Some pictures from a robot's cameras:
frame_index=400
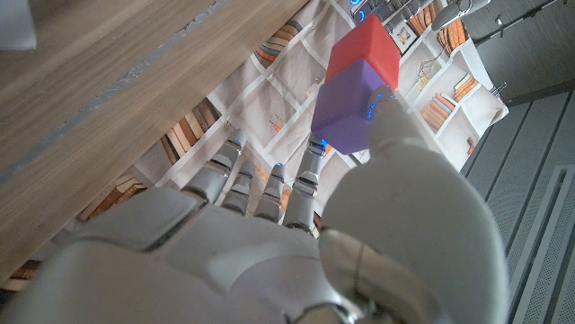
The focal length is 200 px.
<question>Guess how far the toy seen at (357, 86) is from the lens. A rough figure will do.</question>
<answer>12 centimeters</answer>
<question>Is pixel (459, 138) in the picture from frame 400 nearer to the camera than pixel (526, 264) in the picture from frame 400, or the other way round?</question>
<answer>pixel (459, 138) in the picture from frame 400</answer>
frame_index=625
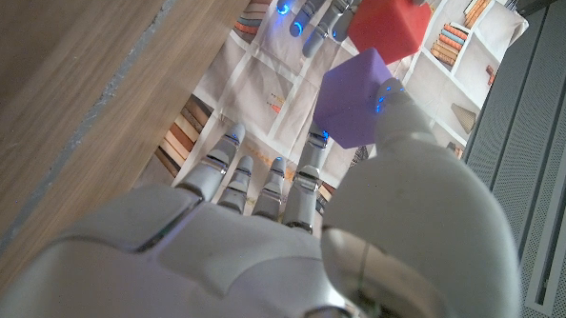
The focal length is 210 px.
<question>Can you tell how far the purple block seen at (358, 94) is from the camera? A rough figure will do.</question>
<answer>12 centimeters</answer>
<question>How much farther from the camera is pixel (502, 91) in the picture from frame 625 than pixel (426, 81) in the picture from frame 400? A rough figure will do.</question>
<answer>65 centimeters</answer>
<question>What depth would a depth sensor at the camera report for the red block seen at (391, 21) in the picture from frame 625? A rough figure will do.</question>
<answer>14 centimeters</answer>
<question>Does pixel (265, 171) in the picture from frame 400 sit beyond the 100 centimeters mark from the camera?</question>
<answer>no</answer>
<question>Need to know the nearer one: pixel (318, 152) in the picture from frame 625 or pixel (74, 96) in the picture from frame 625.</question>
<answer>pixel (318, 152) in the picture from frame 625</answer>
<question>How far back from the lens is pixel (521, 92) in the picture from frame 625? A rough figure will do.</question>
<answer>130 centimeters</answer>
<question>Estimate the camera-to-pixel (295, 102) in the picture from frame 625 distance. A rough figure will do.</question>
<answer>59 centimeters</answer>
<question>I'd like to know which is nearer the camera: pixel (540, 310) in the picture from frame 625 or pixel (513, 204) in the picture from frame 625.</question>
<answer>pixel (540, 310) in the picture from frame 625</answer>
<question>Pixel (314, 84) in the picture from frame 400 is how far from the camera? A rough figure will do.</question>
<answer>64 centimeters</answer>
